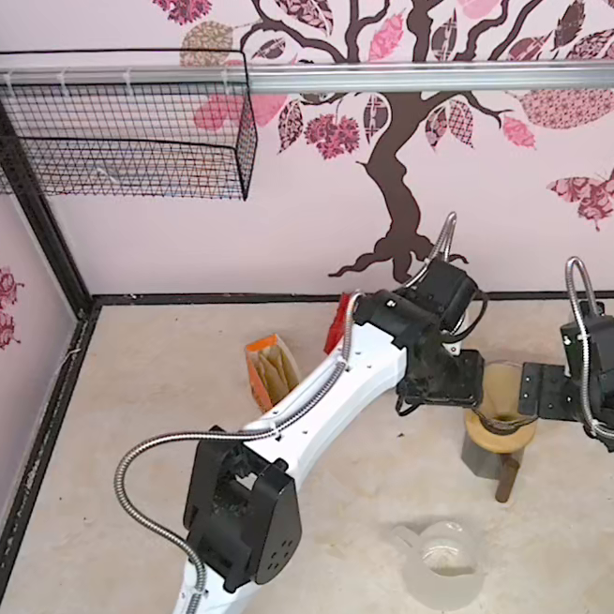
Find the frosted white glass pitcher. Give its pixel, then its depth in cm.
(443, 567), 91.6 cm
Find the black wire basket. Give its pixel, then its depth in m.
(185, 114), 0.954 m
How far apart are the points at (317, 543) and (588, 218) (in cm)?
71.1
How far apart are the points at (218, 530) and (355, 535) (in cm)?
38.0
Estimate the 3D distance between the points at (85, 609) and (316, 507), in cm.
32.2
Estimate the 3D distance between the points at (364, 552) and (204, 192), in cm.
52.8
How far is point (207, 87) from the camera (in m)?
0.93
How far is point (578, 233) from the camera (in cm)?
119.1
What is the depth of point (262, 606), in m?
0.89
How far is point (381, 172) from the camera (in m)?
1.09
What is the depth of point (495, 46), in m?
0.94
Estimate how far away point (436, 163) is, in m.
1.08
